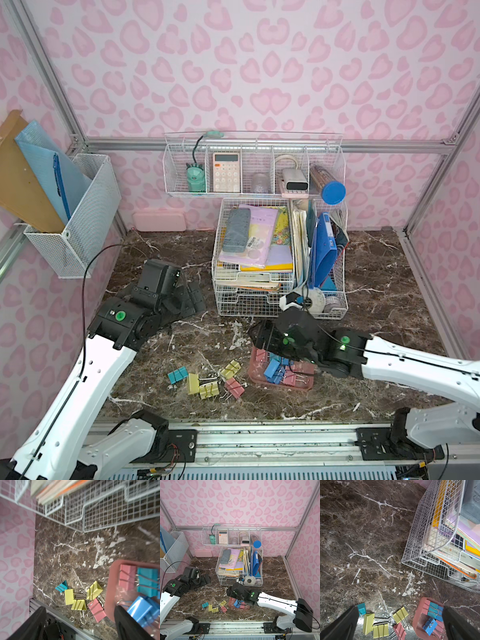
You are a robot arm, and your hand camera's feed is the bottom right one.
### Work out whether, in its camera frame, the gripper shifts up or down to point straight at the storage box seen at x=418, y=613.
down

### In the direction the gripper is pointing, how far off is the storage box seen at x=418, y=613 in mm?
153 millimeters

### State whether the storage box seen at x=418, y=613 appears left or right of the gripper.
right

